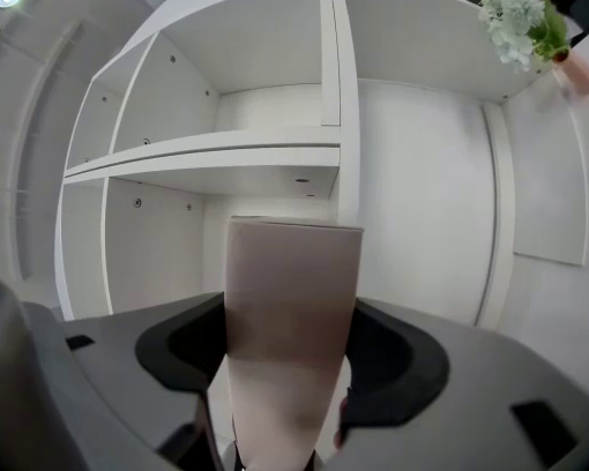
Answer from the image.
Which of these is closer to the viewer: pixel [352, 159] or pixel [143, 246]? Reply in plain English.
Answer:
The nearer one is pixel [352, 159].
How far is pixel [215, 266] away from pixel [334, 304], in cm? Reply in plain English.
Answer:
Around 41.1 cm.
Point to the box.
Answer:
[289, 313]
